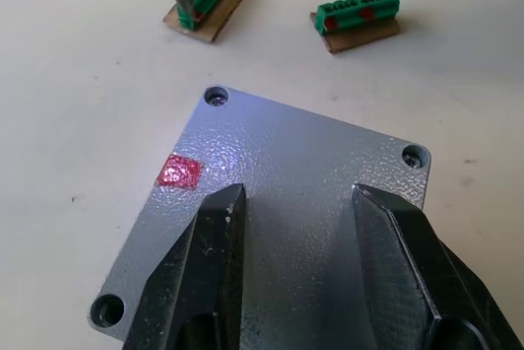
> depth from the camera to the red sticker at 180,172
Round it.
11 cm
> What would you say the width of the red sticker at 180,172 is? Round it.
1 cm
